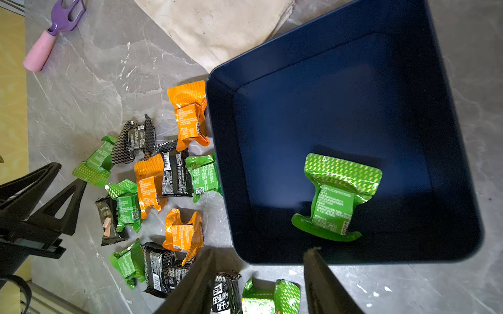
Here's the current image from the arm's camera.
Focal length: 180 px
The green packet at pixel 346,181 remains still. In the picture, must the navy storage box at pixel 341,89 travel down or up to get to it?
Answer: Down.
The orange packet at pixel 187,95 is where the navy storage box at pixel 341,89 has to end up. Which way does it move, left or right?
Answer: Left.
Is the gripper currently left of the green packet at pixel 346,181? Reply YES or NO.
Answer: YES.
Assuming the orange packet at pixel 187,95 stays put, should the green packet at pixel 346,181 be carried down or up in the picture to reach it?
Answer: Up.
